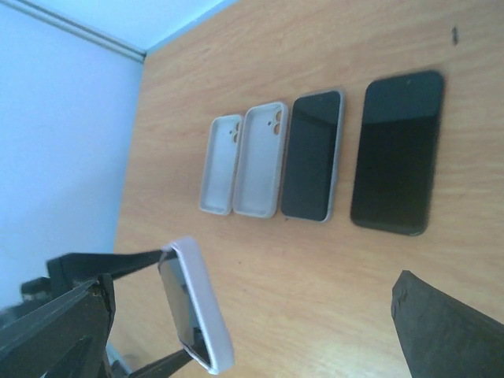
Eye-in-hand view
Of the white phone case near (x=206, y=311) and the grey-rimmed phone near (x=312, y=155), the object with the larger distance to the gripper's fingertips is the grey-rimmed phone.
Since the dark phone near (x=396, y=152) won't move, the white phone case near (x=206, y=311) must go to the right in the image to meet it.
In image terms, the vertical direction the white phone case near (x=206, y=311) must move to reach the end pale case near (x=220, y=164) is up.
